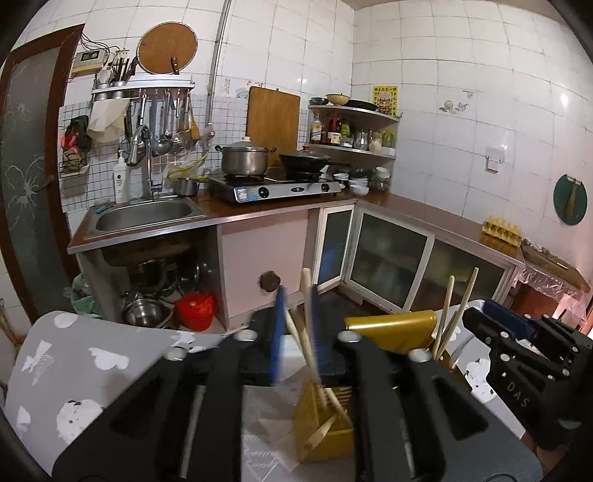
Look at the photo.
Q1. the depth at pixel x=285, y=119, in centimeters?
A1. The camera is 150.9 centimeters from pixel x=285, y=119.

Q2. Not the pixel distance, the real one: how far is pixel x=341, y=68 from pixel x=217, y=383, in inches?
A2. 91.2 inches or so.

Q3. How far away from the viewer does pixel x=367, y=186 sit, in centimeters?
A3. It's roughly 172.2 centimeters from the lens.

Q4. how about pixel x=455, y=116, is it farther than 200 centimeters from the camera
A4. No

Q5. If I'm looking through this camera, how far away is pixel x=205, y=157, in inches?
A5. I'd estimate 48.6 inches.

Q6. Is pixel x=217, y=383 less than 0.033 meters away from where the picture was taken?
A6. No

